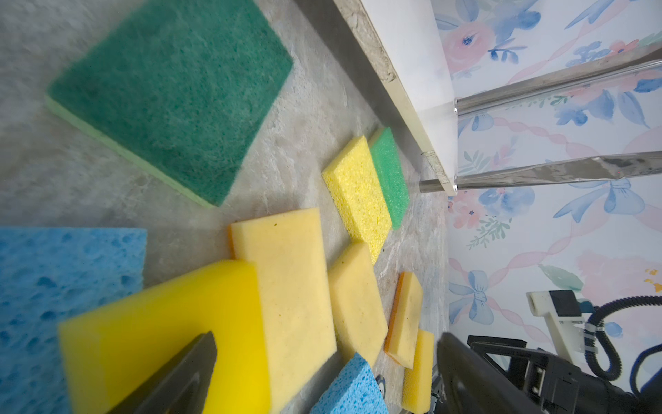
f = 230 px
If a tool sweeps the green sponge seen at <171, 92> rightward in the camera image, does the green sponge seen at <171, 92> get closer to the pale yellow sponge seen at <350, 174>?
Answer:
yes
Is this statement false or true: the green sponge seen at <171, 92> is not to the left of the pale yellow sponge seen at <350, 174>?
Answer:
false
For the slowest grab of the blue sponge seen at <67, 270>, should the gripper parked at the right or left edge of the picture be used?
Answer:
right
Judging sizes from this photo as if everything were the same distance away, would you underestimate or overestimate the size of the pale yellow sponge seen at <350, 174> relative to the green sponge seen at <171, 92>?
Answer:
underestimate
Would the pale yellow sponge seen at <350, 174> need a longer hook than the blue sponge seen at <67, 270> to pull it in to the camera?
Answer:
yes
